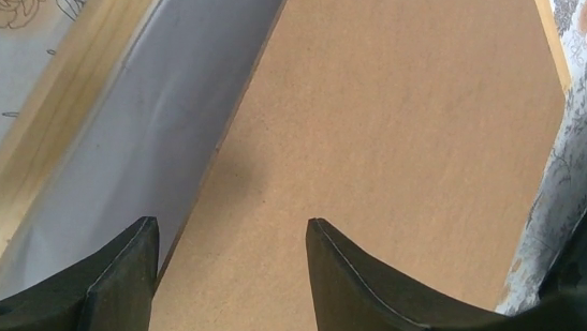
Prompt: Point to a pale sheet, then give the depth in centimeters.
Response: (194, 85), 20.3cm

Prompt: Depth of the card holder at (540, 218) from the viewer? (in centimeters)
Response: card holder not visible

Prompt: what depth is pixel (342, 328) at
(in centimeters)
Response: 10.0cm

